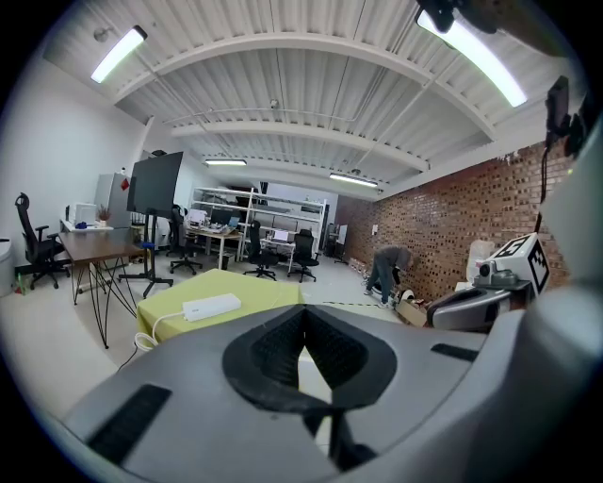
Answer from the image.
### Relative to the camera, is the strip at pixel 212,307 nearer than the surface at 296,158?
yes

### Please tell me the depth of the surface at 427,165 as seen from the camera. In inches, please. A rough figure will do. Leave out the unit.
82

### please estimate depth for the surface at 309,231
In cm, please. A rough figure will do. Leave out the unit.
346

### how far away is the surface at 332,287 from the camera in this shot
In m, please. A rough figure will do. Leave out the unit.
2.92

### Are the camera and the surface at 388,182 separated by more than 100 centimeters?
yes

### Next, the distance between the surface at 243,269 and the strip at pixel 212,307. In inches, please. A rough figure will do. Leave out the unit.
107

